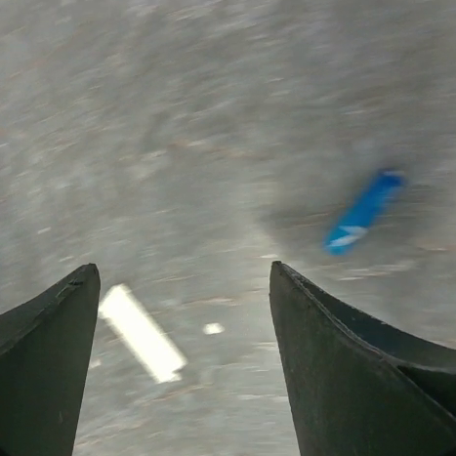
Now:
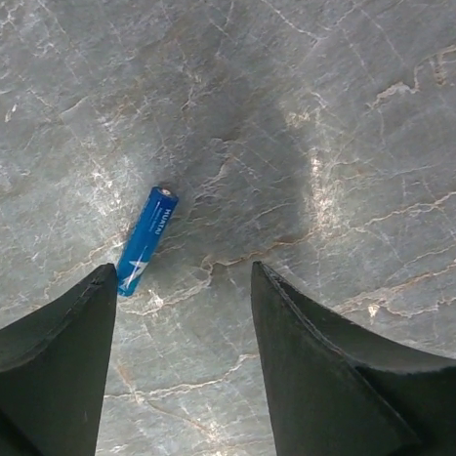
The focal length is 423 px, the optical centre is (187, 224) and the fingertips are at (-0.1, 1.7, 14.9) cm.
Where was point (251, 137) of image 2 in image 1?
out of view
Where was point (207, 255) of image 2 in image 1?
[417, 238]
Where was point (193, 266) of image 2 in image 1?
[401, 245]
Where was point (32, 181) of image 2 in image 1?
[280, 150]
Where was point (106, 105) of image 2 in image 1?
[359, 97]
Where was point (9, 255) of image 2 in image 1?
[242, 207]
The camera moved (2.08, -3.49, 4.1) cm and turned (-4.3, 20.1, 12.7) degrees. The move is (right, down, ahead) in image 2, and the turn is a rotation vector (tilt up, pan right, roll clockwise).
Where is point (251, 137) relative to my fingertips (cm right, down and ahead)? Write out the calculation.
Match in image 1: out of view, so can't triangulate
Depth by eye: about 14.5 cm
Right of the camera = (x - centre x) * depth / focal length = (251 - 187) * 14.5 / 423 = 2.2 cm
Down from the camera = (y - centre y) * depth / focal length = (137 - 224) * 14.5 / 423 = -3.0 cm
Offset = (right, down, depth) - fingertips = (2.2, -3.0, 14.5) - (-0.1, 1.7, 14.9) = (2.3, -4.7, -0.4) cm
Between the fingers? no
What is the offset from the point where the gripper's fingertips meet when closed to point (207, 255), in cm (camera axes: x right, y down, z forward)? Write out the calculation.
Match in image 1: (417, 238)
Lens distortion: small
Without the rotation = (417, 238) rotated by (4.3, -20.1, -12.7) degrees = (246, 176)
Shift in y = 176 - 255 = -79 px
Pixels from centre = 176 - 224 = -48 px
Depth = (focal length * move down - pixels from centre * move ahead) / shift = (423 * (-3.49) - (-48) * 4.1) / (-79) = (-1476.27 - (-196.8)) / (-79) = -1279.47 / (-79) = 16.2 cm
Right of the camera = (x - centre x) * depth / focal length = (207 - 187) * 16.2 / 423 = 0.8 cm
Down from the camera = (y - centre y) * depth / focal length = (255 - 224) * 16.2 / 423 = 1.2 cm
Offset = (right, down, depth) - fingertips = (0.8, 1.2, 16.2) - (-0.1, 1.7, 14.9) = (0.9, -0.5, 1.3) cm
Between the fingers? maybe
